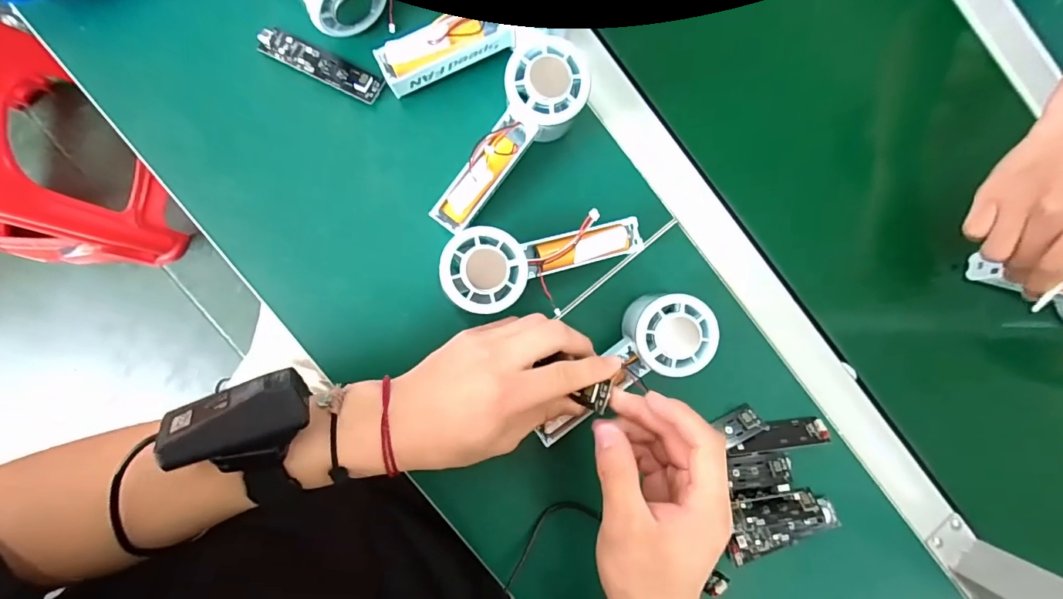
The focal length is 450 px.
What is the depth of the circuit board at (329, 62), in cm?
34.2
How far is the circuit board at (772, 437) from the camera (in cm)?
37.8
